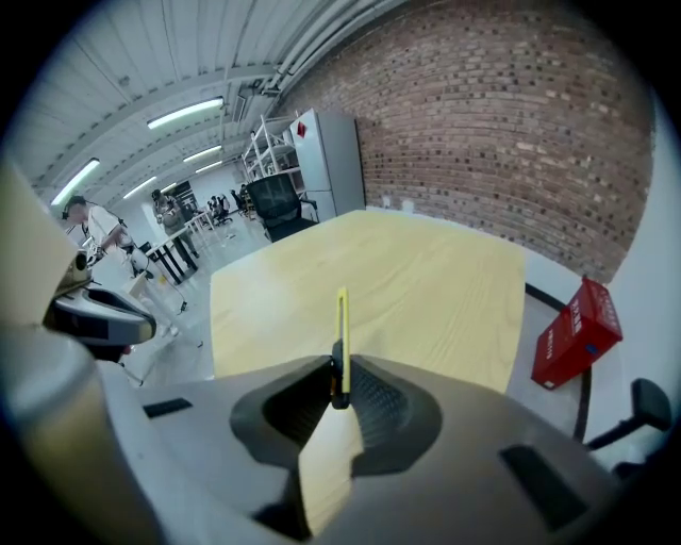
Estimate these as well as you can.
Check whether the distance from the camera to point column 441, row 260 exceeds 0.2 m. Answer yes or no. yes
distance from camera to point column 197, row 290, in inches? 69
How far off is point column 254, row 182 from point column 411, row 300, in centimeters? 174
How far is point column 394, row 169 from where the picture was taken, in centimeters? 143
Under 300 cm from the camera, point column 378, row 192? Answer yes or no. yes
